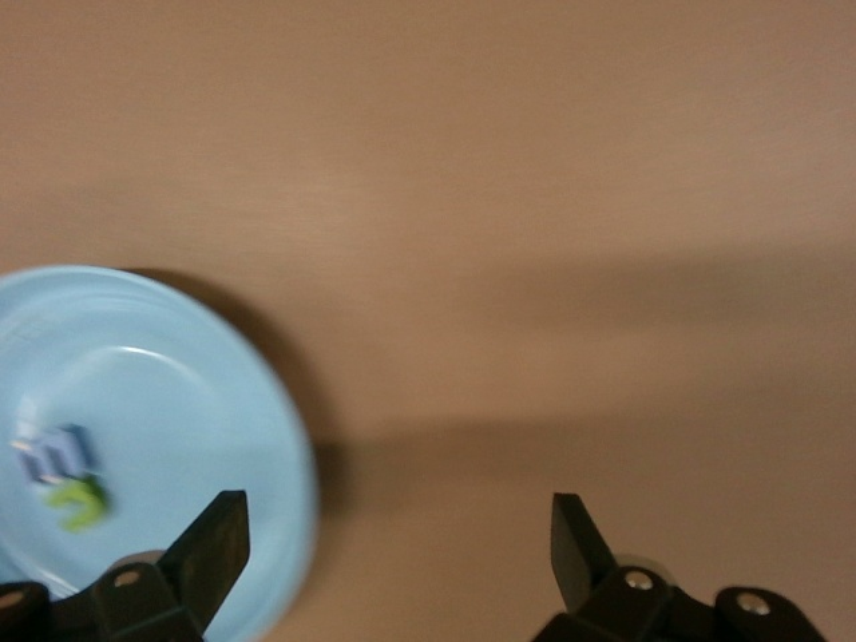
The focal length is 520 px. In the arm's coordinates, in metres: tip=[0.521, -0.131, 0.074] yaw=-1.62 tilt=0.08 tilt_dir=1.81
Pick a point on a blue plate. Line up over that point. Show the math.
Blue plate: at (179, 413)
Spot straight below the gripper: (422, 439)
Error right in the image ≈ -0.117 m
Error up in the image ≈ 0.013 m
Image right, in the arm's axes = (cos(yaw), sin(yaw)) = (cos(-1.62), sin(-1.62)) = (-0.049, -0.999)
Image up, in the arm's axes = (-sin(yaw), cos(yaw)) = (0.999, -0.049)
Move = error right × image right + error up × image up = -0.117 × (-0.049, -0.999) + 0.013 × (0.999, -0.049) = (0.019, 0.116) m
Target = tip + move = (0.521, -0.131) + (0.019, 0.116) = (0.540, -0.015) m
Length of the move = √(0.019² + 0.116²) = 0.118 m
Lined up already (within 0.02 m)? 0.118 ≥ 0.02, so no
